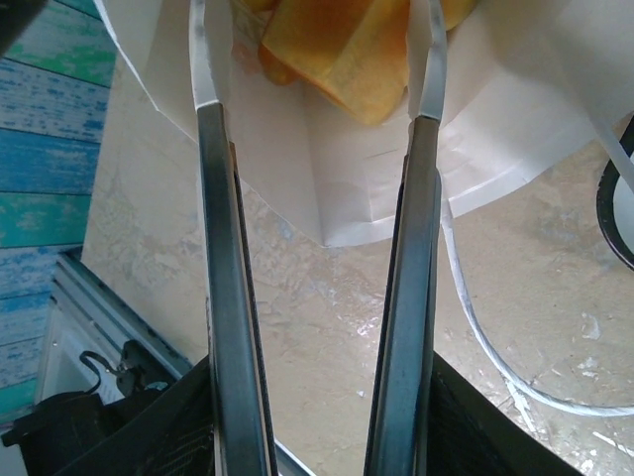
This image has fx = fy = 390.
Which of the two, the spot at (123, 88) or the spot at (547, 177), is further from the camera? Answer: the spot at (123, 88)
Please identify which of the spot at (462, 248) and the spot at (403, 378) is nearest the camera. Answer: the spot at (403, 378)
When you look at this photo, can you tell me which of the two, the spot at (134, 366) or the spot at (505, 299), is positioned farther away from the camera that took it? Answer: the spot at (134, 366)
